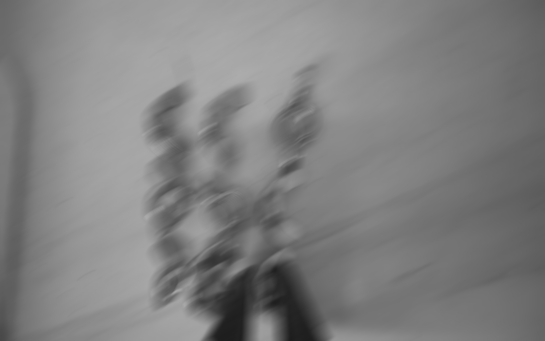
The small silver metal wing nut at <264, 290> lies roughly 0.005 meters from the fingertips.
